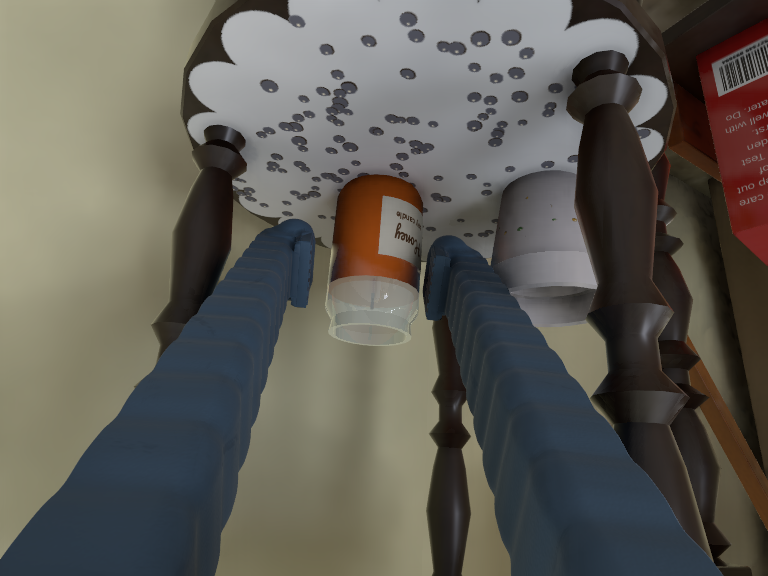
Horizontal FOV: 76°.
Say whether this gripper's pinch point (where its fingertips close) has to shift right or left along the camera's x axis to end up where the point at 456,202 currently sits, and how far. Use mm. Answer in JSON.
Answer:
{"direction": "right", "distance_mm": 56}

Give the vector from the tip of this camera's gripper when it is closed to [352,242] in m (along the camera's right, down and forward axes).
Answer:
(-0.010, -0.014, -0.018)

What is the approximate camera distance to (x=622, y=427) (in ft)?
0.52

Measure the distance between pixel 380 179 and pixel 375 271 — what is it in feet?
0.20

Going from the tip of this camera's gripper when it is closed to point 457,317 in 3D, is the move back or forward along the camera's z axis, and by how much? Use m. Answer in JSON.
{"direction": "back", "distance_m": 0.077}

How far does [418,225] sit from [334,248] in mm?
53

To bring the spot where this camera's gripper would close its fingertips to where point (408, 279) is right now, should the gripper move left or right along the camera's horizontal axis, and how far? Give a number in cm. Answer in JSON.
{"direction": "right", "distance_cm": 2.3}

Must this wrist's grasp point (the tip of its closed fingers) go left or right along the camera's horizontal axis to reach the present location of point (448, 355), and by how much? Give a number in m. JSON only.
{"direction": "right", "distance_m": 0.055}

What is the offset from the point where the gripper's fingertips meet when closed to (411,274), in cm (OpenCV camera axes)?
(2.5, 0.4, -1.7)

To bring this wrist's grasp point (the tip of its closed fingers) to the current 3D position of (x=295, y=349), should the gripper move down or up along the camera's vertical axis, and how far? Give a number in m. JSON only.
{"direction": "down", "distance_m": 0.066}

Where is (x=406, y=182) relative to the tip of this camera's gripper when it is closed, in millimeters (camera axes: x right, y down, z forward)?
(22, -53, 1)

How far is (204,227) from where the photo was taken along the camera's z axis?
242 mm

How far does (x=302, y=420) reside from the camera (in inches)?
16.44

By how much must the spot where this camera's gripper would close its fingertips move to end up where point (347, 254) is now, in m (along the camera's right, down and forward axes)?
(-0.012, -0.007, -0.019)

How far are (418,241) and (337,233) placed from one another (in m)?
0.05

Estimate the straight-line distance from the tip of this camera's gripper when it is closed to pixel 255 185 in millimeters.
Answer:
95

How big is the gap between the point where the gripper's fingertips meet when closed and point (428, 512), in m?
0.16

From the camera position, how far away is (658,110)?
0.23 m

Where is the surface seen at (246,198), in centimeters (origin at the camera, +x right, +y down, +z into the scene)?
(-9.4, -6.1, 33.7)

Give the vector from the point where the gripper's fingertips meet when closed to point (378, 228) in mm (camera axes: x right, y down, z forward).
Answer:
(5, -22, -19)
